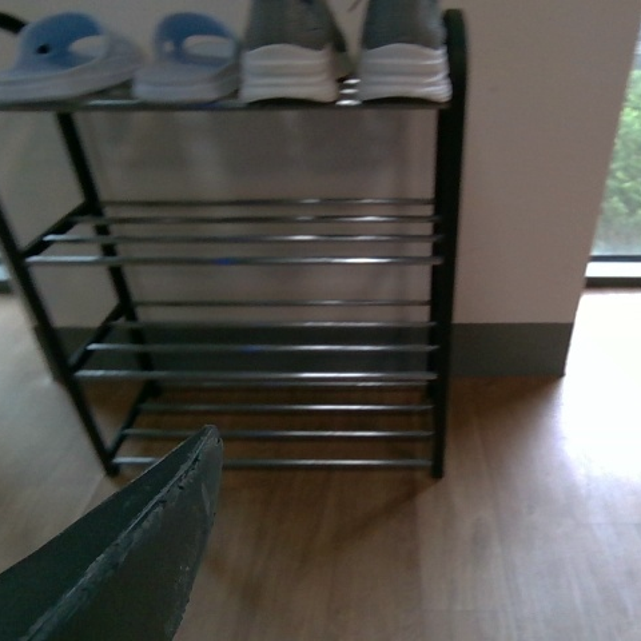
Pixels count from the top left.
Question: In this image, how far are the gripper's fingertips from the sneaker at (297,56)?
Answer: 17 inches

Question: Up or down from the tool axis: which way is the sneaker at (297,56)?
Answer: up

